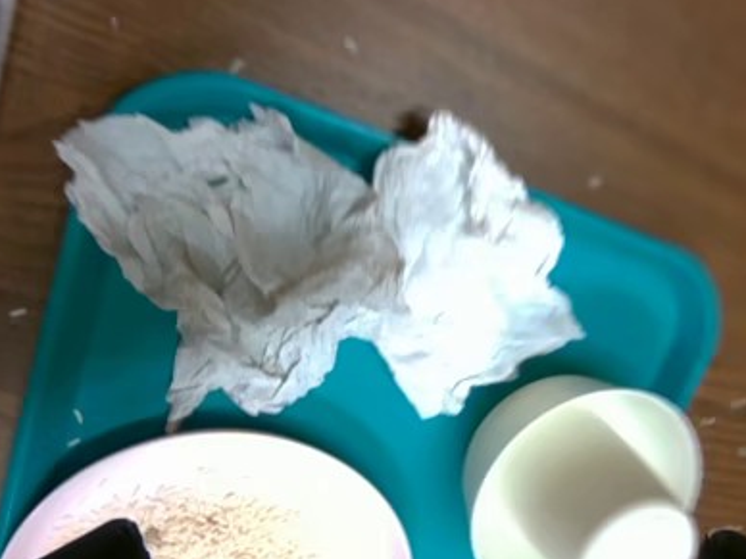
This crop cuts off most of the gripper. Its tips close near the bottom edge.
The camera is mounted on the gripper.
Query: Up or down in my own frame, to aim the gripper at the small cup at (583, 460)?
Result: Move down.
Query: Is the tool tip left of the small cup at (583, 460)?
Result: yes
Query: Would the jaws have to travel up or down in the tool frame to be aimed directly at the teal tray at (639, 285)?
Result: Shift down.
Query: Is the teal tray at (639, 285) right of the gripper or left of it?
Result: The teal tray at (639, 285)? right.
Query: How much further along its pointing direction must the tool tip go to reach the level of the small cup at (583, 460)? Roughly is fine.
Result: 15 cm ahead.
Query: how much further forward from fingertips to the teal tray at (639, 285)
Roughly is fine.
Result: Looks like 22 cm.
